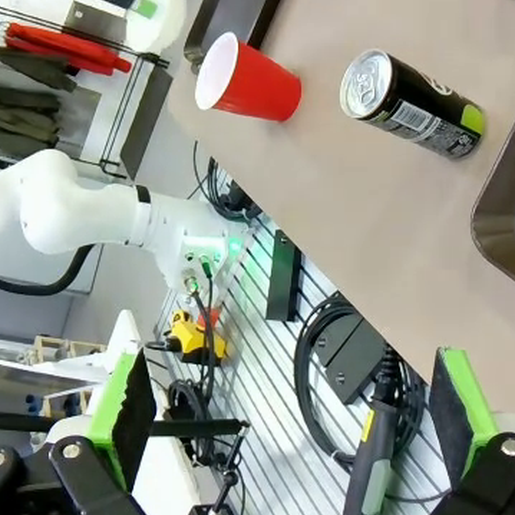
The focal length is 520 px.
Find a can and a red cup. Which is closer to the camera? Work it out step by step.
Can: pixel (385, 93), depth ≈ 33.7 cm
Red cup: pixel (241, 82), depth ≈ 56.7 cm
Compare the depths: 33.7 < 56.7
Closer to the camera: can
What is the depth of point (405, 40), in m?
0.494
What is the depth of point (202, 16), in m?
0.899
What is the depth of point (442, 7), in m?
0.458
